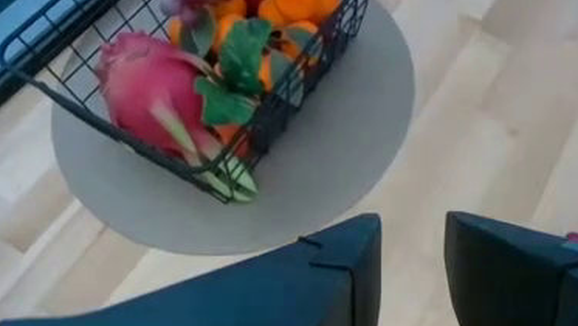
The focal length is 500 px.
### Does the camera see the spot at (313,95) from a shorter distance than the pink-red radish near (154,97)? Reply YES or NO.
NO

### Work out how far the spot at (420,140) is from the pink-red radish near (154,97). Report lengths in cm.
25 centimetres

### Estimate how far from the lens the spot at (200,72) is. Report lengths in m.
0.48 metres

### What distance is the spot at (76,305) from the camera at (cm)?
46 centimetres

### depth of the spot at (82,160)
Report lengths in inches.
21 inches

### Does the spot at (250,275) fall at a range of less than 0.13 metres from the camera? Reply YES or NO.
YES

